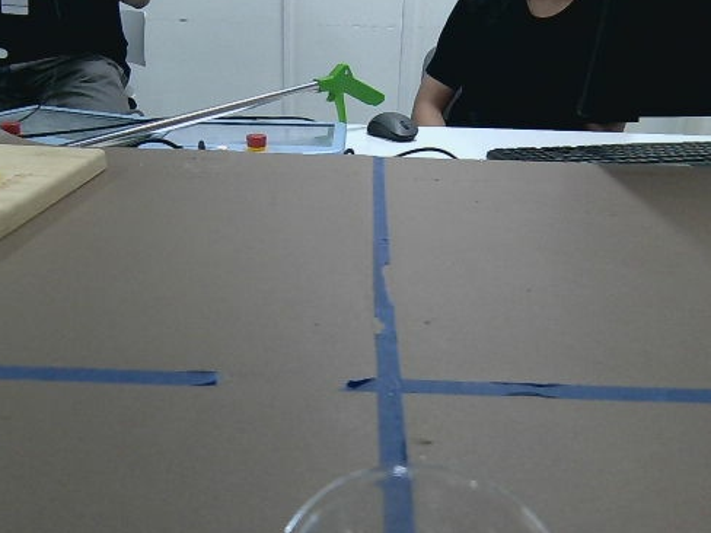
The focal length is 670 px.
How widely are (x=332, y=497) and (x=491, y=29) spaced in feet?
4.911

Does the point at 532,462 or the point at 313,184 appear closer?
the point at 532,462

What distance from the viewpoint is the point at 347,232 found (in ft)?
1.489

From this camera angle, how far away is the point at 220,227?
0.454 metres

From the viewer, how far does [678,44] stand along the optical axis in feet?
2.242

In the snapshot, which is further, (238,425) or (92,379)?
(92,379)

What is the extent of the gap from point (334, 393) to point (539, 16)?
141.8cm

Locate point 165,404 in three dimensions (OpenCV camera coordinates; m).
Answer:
(-0.075, 0.054, 0.264)

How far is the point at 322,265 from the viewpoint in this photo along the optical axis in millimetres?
399

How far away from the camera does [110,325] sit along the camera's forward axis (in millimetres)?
321

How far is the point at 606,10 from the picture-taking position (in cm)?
65.0

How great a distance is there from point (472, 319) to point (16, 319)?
0.734 feet

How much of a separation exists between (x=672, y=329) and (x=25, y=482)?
296 mm

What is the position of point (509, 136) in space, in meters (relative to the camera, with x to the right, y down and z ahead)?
(0.287, -0.244, 1.266)

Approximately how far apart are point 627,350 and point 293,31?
2.308 metres

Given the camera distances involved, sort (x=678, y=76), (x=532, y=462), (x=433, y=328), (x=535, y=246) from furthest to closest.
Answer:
(x=678, y=76) > (x=535, y=246) > (x=433, y=328) > (x=532, y=462)

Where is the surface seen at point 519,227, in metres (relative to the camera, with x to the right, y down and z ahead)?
(0.115, -0.027, 0.476)

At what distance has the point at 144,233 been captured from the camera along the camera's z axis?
0.437m

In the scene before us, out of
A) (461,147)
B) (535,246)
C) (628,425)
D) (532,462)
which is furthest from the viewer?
(461,147)

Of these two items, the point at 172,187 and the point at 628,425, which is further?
the point at 172,187

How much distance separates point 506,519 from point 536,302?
0.557 feet

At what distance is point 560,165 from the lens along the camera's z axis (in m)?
0.645

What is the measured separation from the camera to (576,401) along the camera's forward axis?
0.276 metres
